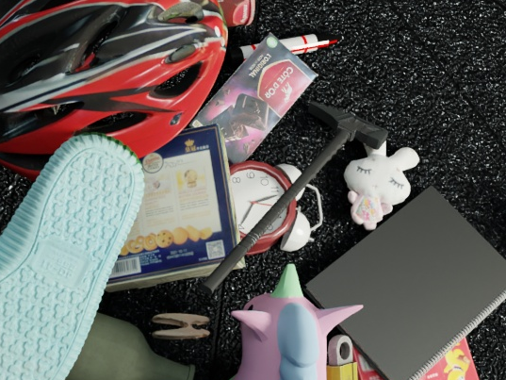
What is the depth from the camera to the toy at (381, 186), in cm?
97.2
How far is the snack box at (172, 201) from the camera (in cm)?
86.5
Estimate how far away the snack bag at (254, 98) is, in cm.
96.4
